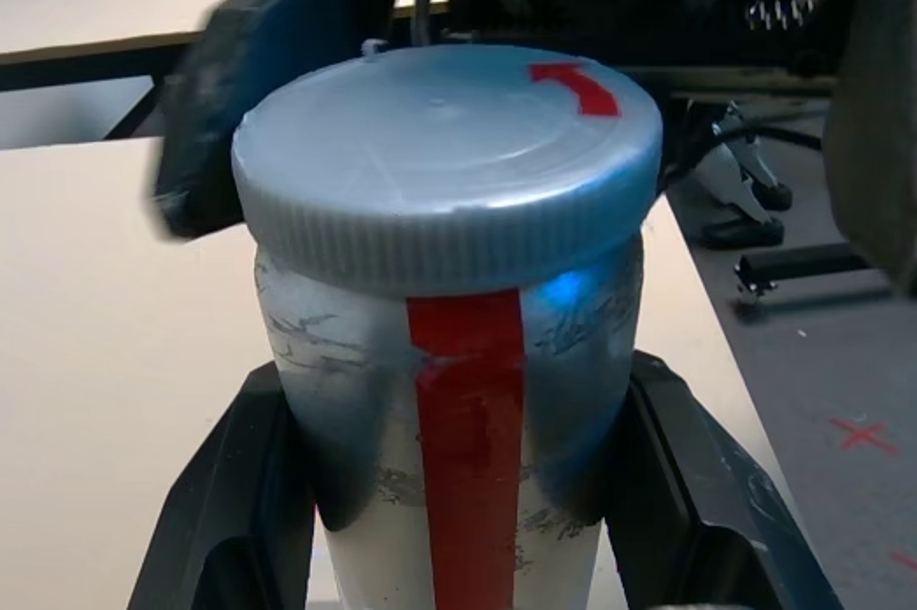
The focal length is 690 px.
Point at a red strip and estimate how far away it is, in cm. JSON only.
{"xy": [470, 428], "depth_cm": 8.6}
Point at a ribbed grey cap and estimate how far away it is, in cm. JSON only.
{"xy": [444, 162], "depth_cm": 7.7}
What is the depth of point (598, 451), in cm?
9.9
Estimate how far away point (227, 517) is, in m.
0.082
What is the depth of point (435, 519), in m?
0.097
